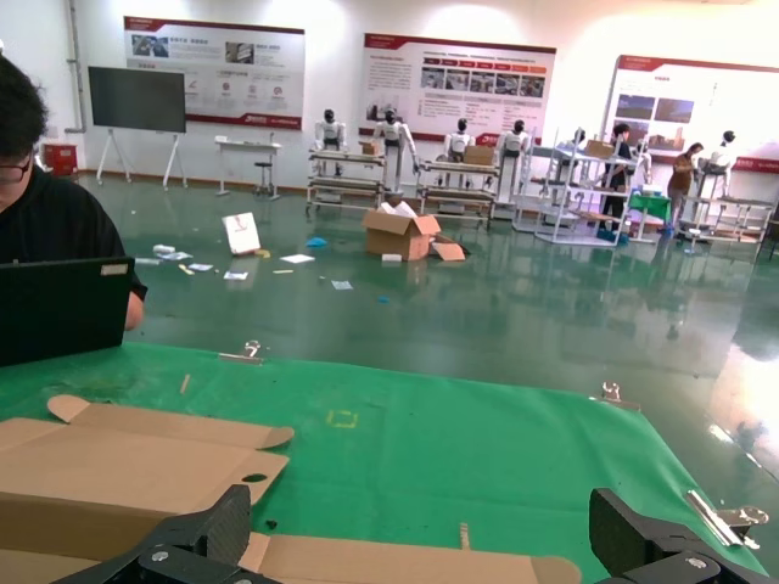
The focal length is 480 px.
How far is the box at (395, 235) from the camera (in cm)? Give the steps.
Physical size ≈ 59.0 cm
Endpoints: (367, 233), (430, 238)
Size in the image = √((430 - 367)² + (238 - 233)²) = 63 px
Depth = focal length · physical size / size in the image = 480 · 59.0 / 63 = 449.5 cm
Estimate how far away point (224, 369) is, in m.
0.740
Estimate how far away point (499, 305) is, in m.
3.513
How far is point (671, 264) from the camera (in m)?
5.023
